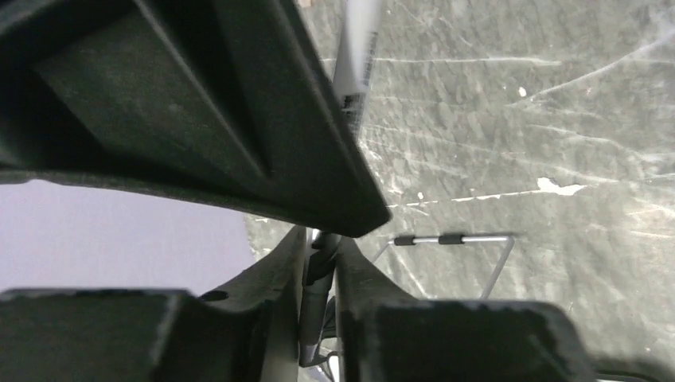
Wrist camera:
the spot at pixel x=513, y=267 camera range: 12 inches
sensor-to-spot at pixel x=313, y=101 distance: 3 inches
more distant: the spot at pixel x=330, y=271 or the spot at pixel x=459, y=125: The spot at pixel x=459, y=125
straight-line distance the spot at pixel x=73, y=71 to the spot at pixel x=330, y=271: 3 inches
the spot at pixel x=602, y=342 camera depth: 11 inches
